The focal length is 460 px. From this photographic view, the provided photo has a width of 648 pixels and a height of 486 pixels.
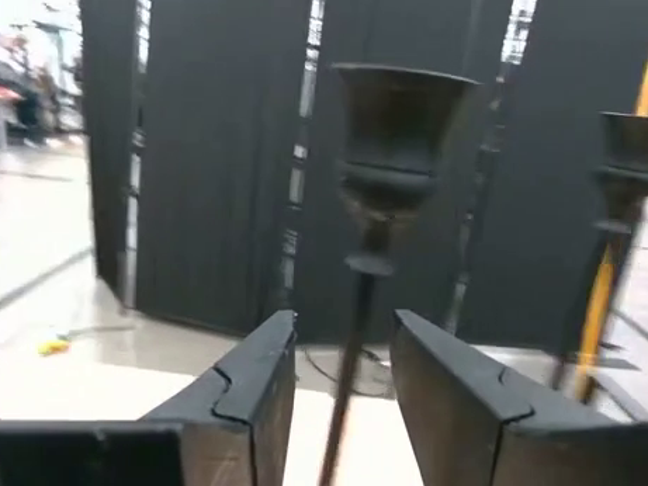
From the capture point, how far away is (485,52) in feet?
6.283

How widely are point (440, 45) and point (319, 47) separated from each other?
0.493 m

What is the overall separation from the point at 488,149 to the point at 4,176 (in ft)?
15.376

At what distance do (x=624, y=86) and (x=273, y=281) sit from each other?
1.776m

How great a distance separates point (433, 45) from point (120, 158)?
1.504m

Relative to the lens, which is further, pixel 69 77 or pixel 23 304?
pixel 69 77

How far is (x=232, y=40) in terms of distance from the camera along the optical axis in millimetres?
1813

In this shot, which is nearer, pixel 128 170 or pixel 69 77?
pixel 128 170

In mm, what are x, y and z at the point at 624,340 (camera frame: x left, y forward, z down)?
(-1849, 2884, 604)

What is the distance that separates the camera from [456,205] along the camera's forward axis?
214.4 cm

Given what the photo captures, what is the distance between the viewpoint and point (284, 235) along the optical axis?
1972 mm

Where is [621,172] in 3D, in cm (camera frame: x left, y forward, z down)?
(-11.3, 17.9, -2.7)

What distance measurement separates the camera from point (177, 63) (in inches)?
74.99

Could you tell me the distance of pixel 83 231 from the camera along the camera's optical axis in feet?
10.850

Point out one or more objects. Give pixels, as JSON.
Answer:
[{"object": "thin stem", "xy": [354, 332]}]

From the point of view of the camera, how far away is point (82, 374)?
24.9 cm

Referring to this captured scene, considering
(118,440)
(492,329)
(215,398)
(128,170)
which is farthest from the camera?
(492,329)

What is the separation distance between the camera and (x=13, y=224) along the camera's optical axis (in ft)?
10.641
